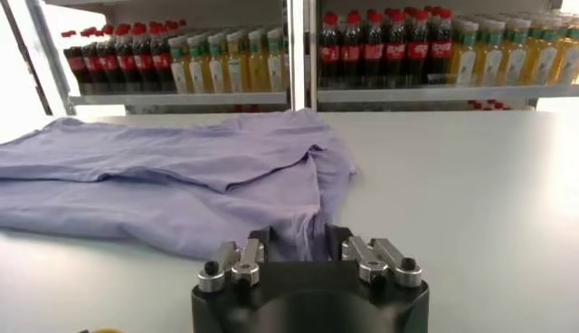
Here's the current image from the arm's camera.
<question>How much farther from the viewer is the surface at (449, 215) than the surface at (514, 248)?
A) 0.040 metres
B) 0.081 metres</question>
<answer>A)</answer>
<question>From where this photo was taken, how far away is the surface at (24, 274)?
A) 0.235 metres
B) 0.407 metres</question>
<answer>A)</answer>
<question>Seen from the camera, which is farther off, the surface at (439, 61) or the surface at (92, 257)?
A) the surface at (439, 61)
B) the surface at (92, 257)</question>
<answer>A)</answer>
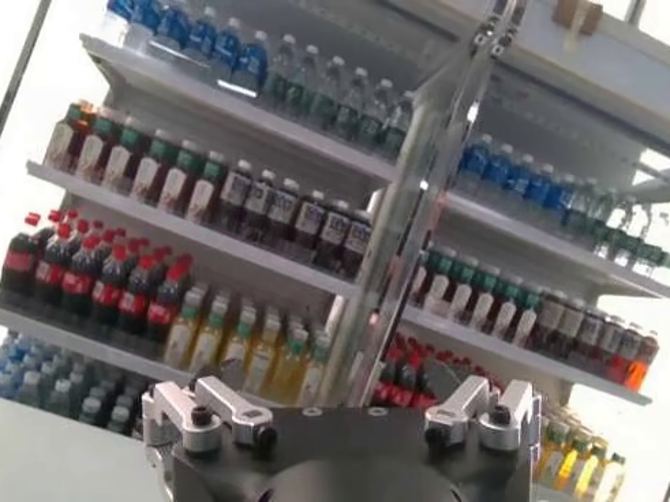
<question>From where this photo was taken, how far away is the surface at (250, 367)?
A) 1.153 metres
B) 2.508 metres</question>
<answer>A)</answer>
<question>Seen from the camera, which is farther off, the surface at (609, 209) or the surface at (202, 298)?
A) the surface at (609, 209)
B) the surface at (202, 298)</question>
<answer>A)</answer>
